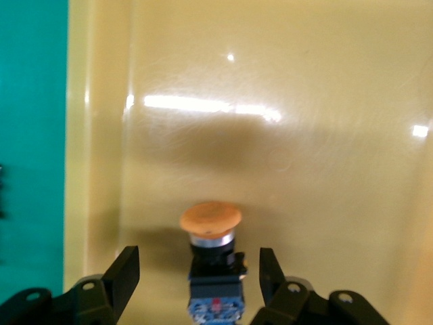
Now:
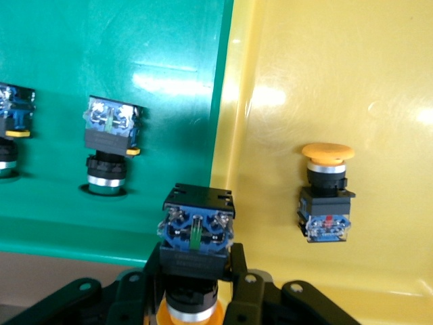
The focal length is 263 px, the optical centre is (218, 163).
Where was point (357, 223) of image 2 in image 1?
hidden
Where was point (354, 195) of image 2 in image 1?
[245, 271]
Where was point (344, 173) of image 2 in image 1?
[228, 244]
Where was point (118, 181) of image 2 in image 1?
out of view
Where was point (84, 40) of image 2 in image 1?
out of view
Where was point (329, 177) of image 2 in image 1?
[208, 252]
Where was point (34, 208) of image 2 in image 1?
out of view
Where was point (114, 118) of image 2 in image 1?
out of view
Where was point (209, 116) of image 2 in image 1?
hidden
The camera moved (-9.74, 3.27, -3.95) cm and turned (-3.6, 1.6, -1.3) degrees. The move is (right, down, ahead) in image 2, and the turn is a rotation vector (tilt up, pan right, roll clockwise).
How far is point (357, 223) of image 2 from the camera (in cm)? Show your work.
Same point in image 1: hidden, so can't triangulate
Depth ≈ 24.3 cm
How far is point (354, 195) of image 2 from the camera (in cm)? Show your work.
Same point in image 1: (245, 271)
Lens distortion: small
Corrected for the turn = (245, 271) rotated by (3.6, -1.6, 1.3) degrees = (235, 252)
Shift in x = 235 − 354 = -119 px
Pixels from centre = 235 − 218 = 17 px
Depth = (focal length × move right − pixels from centre × move ahead) / shift = (263 × (-9.74) − 17 × (-3.95)) / (-119) = (-2561.62 − (-67.15)) / (-119) = -2494.47 / (-119) = 21.0 cm
